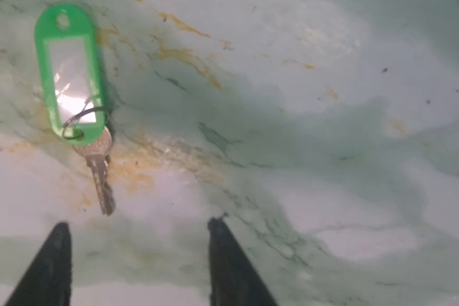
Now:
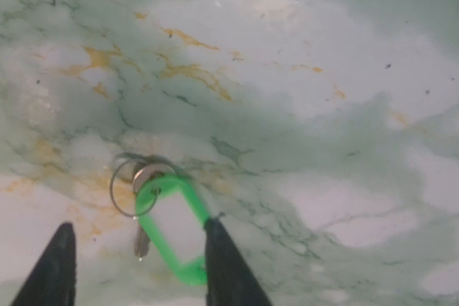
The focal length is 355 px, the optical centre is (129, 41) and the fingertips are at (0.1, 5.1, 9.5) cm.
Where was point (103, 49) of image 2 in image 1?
[102, 27]
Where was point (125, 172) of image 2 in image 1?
[116, 147]
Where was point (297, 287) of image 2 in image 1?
[283, 292]
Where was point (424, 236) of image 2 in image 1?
[424, 259]
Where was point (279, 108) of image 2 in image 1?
[268, 101]
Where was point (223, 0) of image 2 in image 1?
out of view
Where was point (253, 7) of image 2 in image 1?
out of view
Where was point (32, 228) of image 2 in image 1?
[28, 191]
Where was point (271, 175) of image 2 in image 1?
[259, 170]
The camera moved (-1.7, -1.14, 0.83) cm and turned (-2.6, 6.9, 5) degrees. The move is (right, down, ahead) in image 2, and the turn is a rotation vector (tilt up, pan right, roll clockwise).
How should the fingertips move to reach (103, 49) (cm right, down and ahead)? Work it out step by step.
Match in image 1: (102, 27)
Lens distortion: small
Corrected for the turn = (102, 27) rotated by (2.6, -6.9, -5) degrees = (56, 15)
Disparity in x = 56 − 103 = -47 px
Pixels from centre = 56 − 129 = -73 px
Depth = (focal length × move right − pixels from centre × move ahead) / disparity = (355 × (-1.7) − (-73) × 0.83) / (-47) = (-603.5 − (-60.59)) / (-47) = -542.91 / (-47) = 11.6 cm
Right of the camera = (x − centre x) × depth / focal length = (103 − 129) × 11.6 / 355 = -0.8 cm
Down from the camera = (y − centre y) × depth / focal length = (49 − 41) × 11.6 / 355 = 0.3 cm
From the fingertips = (right, down, depth) − fingertips = (-0.8, 0.3, 11.6) − (0.1, 5.1, 9.5) = (-0.9, -4.8, 2.1) cm
Between the fingers? no
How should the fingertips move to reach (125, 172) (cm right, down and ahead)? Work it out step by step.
Match in image 1: (116, 147)
Lens distortion: small
Corrected for the turn = (116, 147) rotated by (2.6, -6.9, -5) degrees = (82, 133)
Disparity in x = 82 − 125 = -43 px
Pixels from centre = 82 − 129 = -47 px
Depth = (focal length × move right − pixels from centre × move ahead) / disparity = (355 × (-1.7) − (-47) × 0.83) / (-43) = (-603.5 − (-39.01)) / (-43) = -564.49 / (-43) = 13.1 cm
Right of the camera ≈ -0.2 cm
Down from the camera ≈ 4.5 cm
From the fingertips = (right, down, depth) − fingertips = (-0.2, 4.5, 13.1) − (0.1, 5.1, 9.5) = (-0.3, -0.6, 3.6) cm
Between the fingers? no
